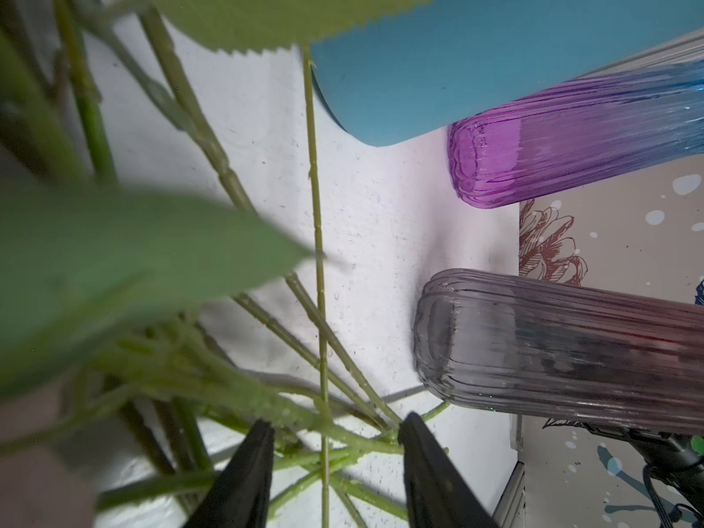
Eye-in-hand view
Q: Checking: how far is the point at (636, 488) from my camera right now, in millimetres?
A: The camera is 524 millimetres from the point at (636, 488).
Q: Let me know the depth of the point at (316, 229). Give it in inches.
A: 5.9 inches or so.
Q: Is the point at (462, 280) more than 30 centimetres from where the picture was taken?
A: no
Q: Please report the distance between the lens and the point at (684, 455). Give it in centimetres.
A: It's 28.9 centimetres away.
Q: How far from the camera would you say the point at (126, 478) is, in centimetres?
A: Roughly 8.6 centimetres from the viewpoint.
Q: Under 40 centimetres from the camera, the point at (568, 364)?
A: yes
